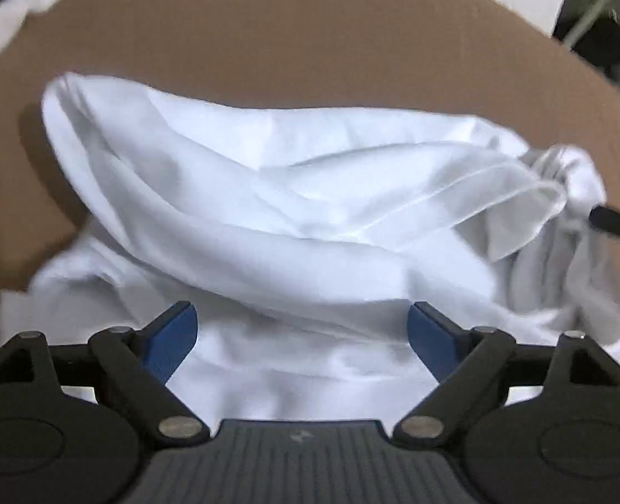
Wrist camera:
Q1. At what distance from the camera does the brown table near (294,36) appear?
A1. Approximately 0.30 m.

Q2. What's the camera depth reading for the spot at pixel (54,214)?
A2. Approximately 0.20 m.

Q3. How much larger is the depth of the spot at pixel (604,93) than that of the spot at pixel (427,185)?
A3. Approximately 0.24 m.

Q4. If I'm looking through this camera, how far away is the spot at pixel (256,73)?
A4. Approximately 0.27 m.

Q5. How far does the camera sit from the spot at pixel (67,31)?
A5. Approximately 0.24 m.

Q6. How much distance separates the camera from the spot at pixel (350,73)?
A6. Approximately 0.30 m.

